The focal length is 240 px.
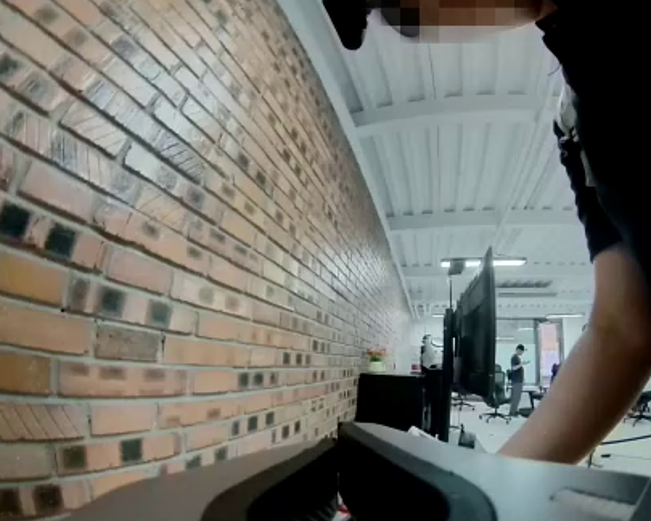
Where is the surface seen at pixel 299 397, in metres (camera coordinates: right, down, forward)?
(-0.093, 0.459, 0.730)

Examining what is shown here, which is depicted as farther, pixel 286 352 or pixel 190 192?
pixel 286 352

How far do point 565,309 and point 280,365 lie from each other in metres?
4.61

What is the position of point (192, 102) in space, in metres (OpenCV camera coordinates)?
(-0.264, -0.325, 0.432)

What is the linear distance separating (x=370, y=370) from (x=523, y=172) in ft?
6.39

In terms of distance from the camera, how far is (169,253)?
390 millimetres

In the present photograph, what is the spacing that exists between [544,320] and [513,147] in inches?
129.92

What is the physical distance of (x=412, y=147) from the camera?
1627mm

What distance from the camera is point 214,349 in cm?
45.6

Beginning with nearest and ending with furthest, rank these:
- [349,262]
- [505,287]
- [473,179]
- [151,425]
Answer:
[151,425] → [349,262] → [473,179] → [505,287]

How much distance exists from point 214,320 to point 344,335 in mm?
774

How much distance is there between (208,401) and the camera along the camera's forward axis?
419 mm

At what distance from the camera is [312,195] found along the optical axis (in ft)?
2.90

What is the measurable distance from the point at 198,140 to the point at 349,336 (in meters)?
1.03

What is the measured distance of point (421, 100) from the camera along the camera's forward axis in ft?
4.41

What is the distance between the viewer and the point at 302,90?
0.83 metres

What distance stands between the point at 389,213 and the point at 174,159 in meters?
2.17

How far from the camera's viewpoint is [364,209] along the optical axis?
4.755 ft

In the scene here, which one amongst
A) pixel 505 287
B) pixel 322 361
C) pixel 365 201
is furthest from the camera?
pixel 505 287

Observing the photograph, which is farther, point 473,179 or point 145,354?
point 473,179

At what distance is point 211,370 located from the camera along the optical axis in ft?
1.45

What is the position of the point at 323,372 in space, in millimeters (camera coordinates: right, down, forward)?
(-10, 447, 905)

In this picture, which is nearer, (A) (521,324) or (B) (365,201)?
(B) (365,201)
